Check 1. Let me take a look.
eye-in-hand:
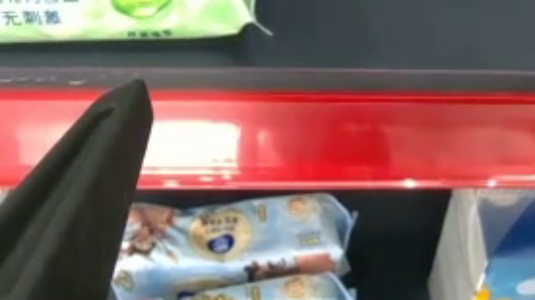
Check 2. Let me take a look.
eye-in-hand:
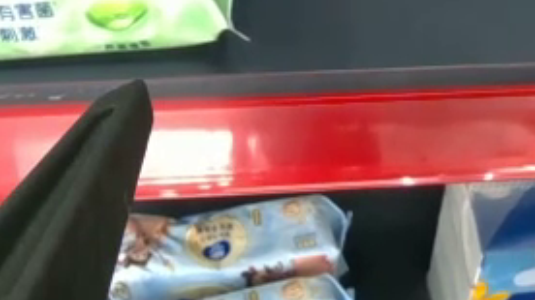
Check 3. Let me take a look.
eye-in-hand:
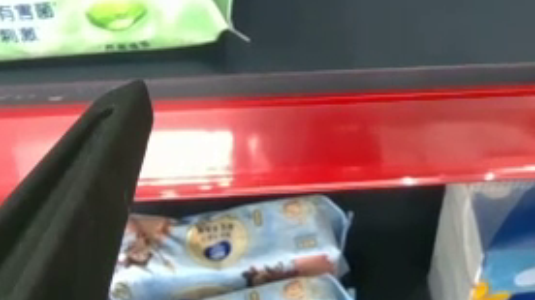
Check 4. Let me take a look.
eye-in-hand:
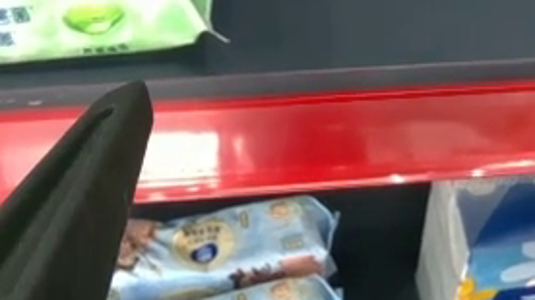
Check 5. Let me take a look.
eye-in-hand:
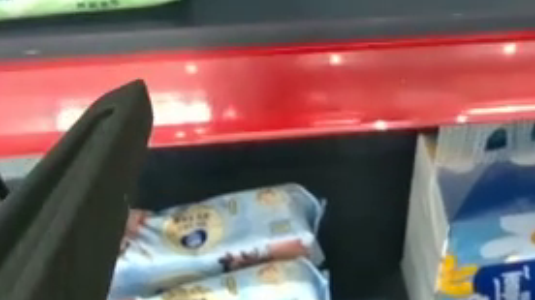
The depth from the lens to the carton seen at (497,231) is 47.8 centimeters.
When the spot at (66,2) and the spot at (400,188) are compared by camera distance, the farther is the spot at (400,188).
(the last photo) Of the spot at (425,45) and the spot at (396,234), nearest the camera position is the spot at (425,45).
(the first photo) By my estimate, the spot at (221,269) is 57.5 centimeters from the camera.
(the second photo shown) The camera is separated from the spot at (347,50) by 26.0 centimeters.
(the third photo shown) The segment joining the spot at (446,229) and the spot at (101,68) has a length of 38.3 centimeters.
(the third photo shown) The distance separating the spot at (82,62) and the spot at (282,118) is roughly 8.4 centimeters.
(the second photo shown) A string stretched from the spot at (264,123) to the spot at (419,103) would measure 6.2 centimeters.
